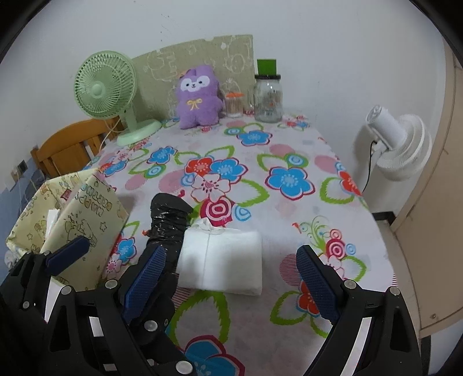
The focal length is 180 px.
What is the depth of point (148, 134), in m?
0.501
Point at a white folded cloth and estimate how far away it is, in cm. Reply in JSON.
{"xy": [221, 262], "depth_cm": 16.8}
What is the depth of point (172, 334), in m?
0.132
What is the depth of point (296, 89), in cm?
50.5
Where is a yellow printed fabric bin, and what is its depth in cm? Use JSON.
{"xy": [86, 231], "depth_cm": 16.1}
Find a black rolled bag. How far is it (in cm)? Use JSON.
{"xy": [167, 222], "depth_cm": 20.3}
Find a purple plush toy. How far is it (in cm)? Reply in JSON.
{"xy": [198, 96], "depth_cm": 44.4}
